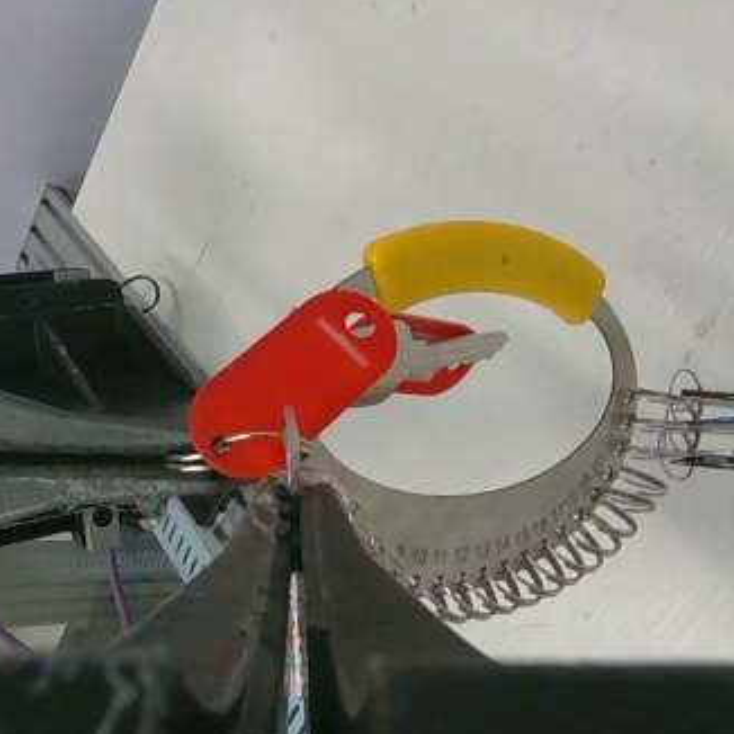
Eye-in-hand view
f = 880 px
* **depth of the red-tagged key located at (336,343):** 16 centimeters
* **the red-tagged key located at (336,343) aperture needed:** 2 centimeters
